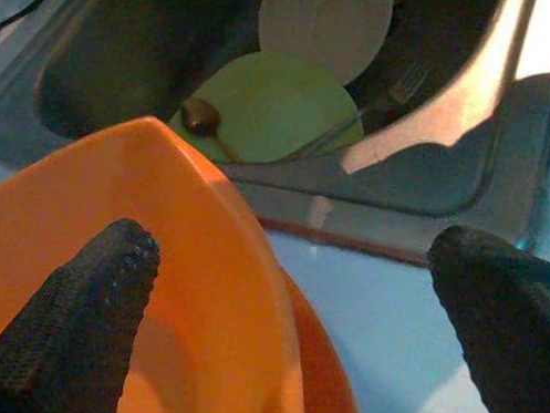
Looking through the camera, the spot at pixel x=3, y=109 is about 0.35 meters away.
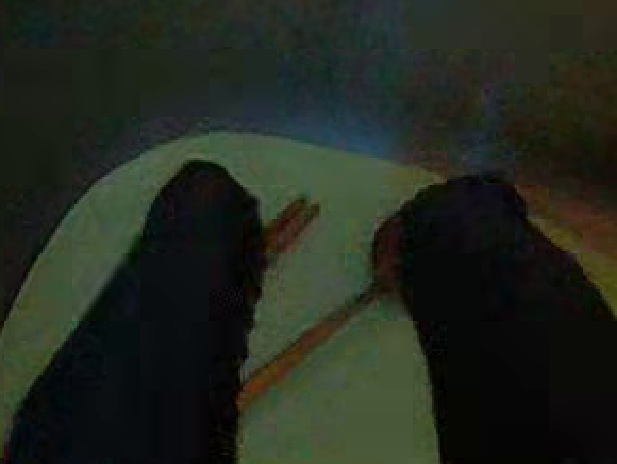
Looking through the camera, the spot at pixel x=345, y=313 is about 0.28 meters away.
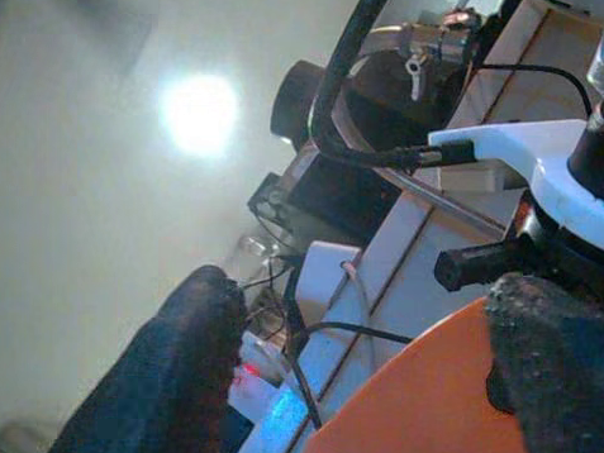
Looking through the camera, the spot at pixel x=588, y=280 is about 0.15 meters away.
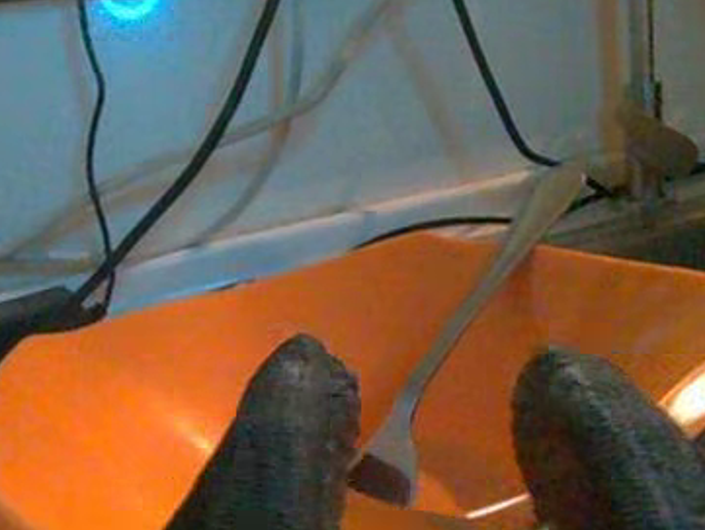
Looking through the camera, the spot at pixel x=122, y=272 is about 0.48 meters away.
